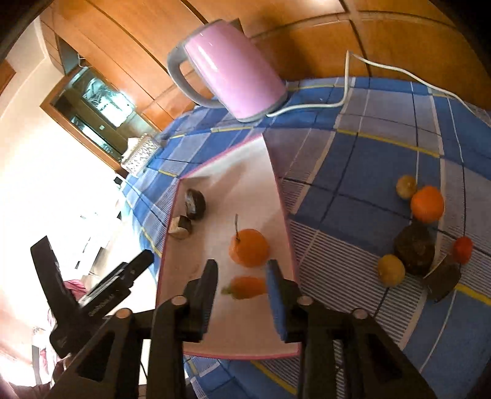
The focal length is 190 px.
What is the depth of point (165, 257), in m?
0.27
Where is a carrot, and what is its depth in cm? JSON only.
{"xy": [247, 287], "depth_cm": 17.4}
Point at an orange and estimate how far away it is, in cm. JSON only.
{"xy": [249, 247], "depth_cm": 18.2}
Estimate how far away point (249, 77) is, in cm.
29.9
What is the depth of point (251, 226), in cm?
23.4
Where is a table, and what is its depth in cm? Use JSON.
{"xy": [353, 172], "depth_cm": 19.7}
